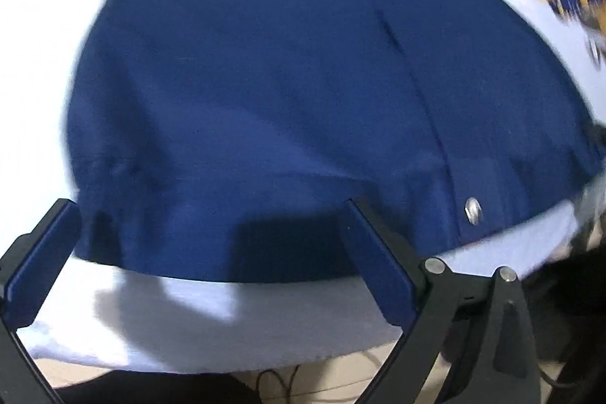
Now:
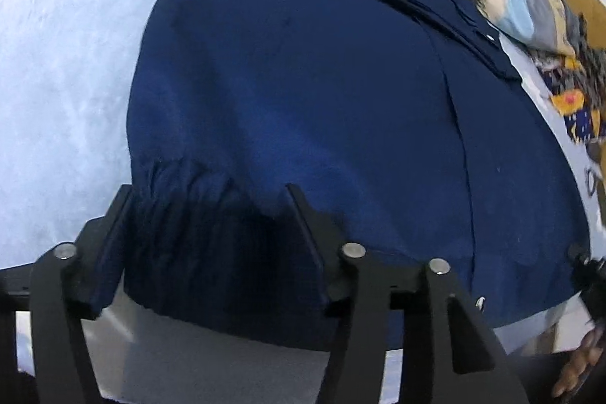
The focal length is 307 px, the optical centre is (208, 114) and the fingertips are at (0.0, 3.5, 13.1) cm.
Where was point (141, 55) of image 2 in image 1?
[74, 86]
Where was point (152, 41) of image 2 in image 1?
[82, 72]
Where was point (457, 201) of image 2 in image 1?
[410, 114]
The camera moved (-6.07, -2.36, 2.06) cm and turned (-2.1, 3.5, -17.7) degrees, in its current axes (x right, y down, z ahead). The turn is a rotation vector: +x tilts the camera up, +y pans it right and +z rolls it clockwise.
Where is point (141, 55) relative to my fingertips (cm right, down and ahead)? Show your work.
Same point in image 1: (74, 86)
Lens distortion: too large to triangulate
Depth by eye ~ 15.4 cm
Right of the camera ~ -3.5 cm
Down from the camera ~ -3.1 cm
Offset = (right, down, depth) - fingertips = (-3.5, -3.1, 15.4) - (0.0, 3.5, 13.1) = (-3.5, -6.6, 2.3) cm
Would the fingertips close on that exact spot? no
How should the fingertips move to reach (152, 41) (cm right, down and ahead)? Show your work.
Same point in image 1: (82, 72)
Lens distortion: too large to triangulate
Depth by eye ~ 16.0 cm
Right of the camera = (x - centre x) * depth / focal length = (152 - 208) * 16.0 / 307 = -2.9 cm
Down from the camera = (y - centre y) * depth / focal length = (41 - 114) * 16.0 / 307 = -3.8 cm
Offset = (right, down, depth) - fingertips = (-2.9, -3.8, 16.0) - (0.0, 3.5, 13.1) = (-2.9, -7.3, 2.9) cm
Would the fingertips close on that exact spot? no
